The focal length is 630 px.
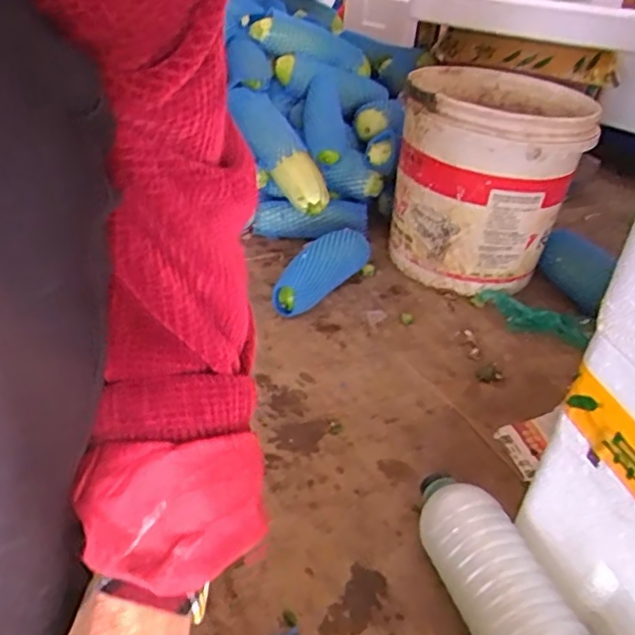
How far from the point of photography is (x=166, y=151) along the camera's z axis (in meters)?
0.24

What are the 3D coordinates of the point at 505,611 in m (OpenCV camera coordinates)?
(0.128, 0.201, 0.433)

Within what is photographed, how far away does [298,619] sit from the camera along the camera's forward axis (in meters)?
0.47

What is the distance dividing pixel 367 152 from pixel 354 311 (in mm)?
278

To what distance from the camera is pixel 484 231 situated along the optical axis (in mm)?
828

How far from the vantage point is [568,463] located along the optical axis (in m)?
0.45

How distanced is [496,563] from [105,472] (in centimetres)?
30.2

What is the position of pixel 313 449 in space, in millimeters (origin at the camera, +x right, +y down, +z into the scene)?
(-4, 127, 613)

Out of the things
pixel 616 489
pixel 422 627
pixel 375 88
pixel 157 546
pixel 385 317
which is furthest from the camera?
pixel 375 88

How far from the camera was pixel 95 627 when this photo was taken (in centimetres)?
27.9

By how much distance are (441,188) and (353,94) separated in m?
0.32

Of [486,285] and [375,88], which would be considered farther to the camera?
[375,88]

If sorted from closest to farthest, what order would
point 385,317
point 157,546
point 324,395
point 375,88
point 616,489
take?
point 157,546
point 616,489
point 324,395
point 385,317
point 375,88

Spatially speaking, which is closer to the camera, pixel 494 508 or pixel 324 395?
pixel 494 508

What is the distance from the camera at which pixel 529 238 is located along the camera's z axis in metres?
0.84

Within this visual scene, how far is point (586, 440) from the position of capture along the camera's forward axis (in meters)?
0.43

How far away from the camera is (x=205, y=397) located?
0.30 meters

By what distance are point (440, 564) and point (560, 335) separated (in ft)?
1.42

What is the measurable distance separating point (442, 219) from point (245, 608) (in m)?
0.55

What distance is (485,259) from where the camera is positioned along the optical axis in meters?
0.84

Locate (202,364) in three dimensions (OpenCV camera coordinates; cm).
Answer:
(-5.4, 2.2, 30.0)

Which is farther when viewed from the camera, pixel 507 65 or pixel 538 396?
pixel 507 65

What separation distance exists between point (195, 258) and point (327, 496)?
0.35 m
